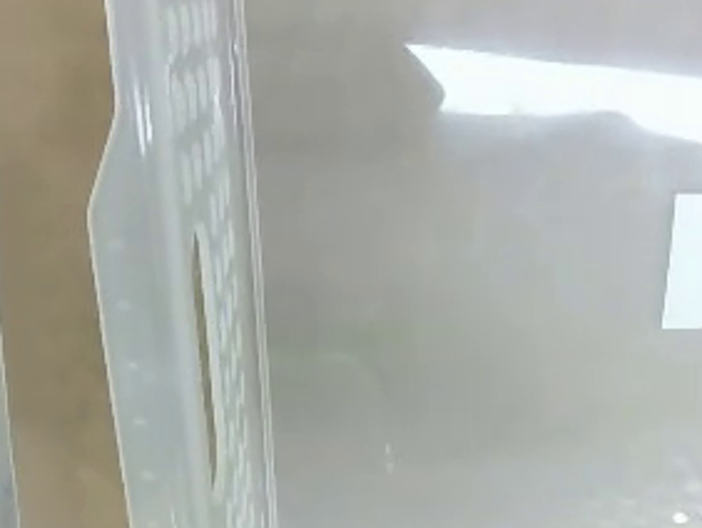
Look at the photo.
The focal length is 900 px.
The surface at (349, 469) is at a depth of 0.229 metres.
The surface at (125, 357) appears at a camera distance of 0.136 metres.
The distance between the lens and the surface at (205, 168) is 0.163 metres.
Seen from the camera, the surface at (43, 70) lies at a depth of 0.193 metres.
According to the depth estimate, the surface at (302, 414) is 0.224 metres from the camera.
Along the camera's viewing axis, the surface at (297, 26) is 0.195 metres out.
